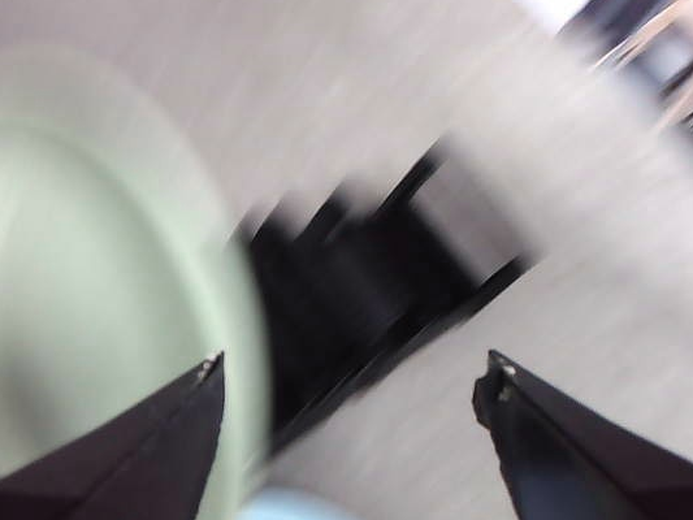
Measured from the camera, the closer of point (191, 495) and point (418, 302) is point (191, 495).
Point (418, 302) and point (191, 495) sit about 0.27 meters from each other.
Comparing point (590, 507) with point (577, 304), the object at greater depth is point (577, 304).
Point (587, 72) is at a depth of 0.80 meters.
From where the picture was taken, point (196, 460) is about 0.11 meters away.
